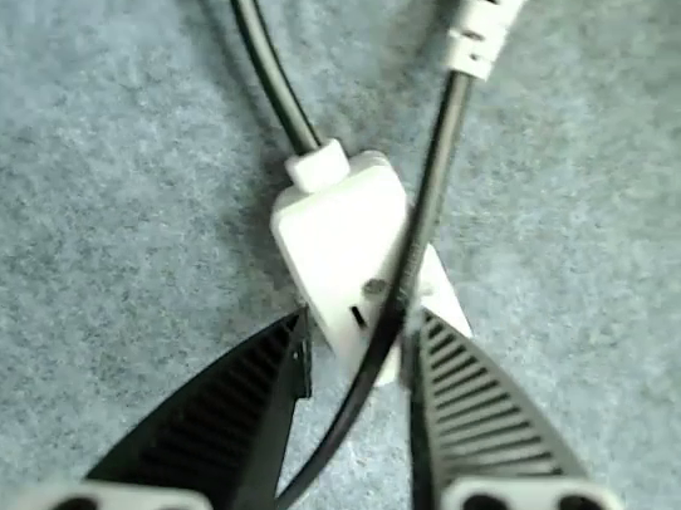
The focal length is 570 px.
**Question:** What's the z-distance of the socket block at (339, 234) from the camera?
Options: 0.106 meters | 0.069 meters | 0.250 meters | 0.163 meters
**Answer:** 0.106 meters

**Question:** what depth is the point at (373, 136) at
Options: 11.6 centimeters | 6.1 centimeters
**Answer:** 11.6 centimeters

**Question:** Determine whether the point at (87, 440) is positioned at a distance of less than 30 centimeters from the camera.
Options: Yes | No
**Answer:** Yes

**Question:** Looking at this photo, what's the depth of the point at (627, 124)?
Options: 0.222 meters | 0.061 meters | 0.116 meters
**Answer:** 0.116 meters

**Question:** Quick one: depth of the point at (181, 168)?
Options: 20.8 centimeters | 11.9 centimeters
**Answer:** 11.9 centimeters

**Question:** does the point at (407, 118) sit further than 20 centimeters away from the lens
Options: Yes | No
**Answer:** No

